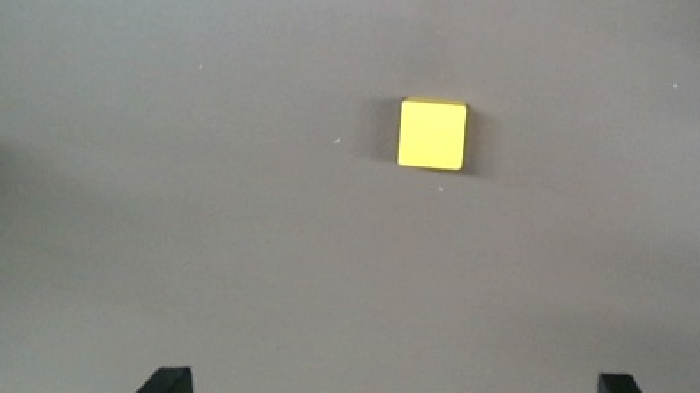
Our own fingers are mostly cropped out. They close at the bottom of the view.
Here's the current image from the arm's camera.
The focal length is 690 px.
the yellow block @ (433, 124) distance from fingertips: 374 mm
